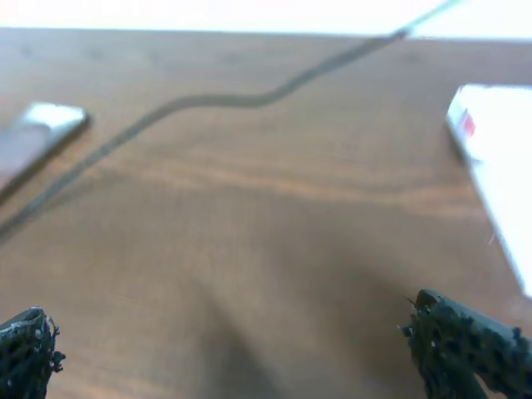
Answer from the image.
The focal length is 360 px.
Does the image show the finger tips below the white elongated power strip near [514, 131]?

yes

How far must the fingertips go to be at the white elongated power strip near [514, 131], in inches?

10.6

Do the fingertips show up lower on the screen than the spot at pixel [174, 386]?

no

